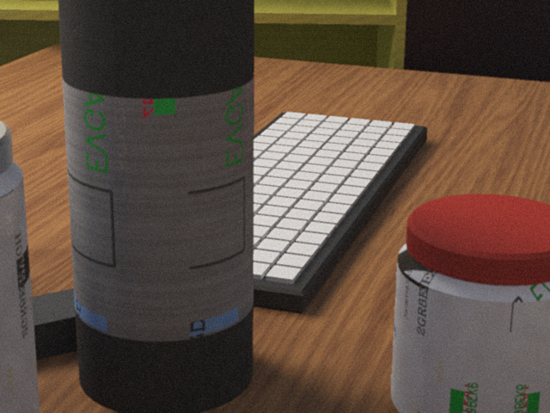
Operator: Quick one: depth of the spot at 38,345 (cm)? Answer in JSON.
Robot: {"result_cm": 59.2}
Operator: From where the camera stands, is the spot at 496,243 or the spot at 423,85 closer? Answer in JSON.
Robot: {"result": "spot at 496,243"}
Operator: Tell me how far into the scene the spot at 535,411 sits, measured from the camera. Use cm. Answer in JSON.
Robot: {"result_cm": 50.7}
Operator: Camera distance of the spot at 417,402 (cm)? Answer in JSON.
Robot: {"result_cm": 52.2}
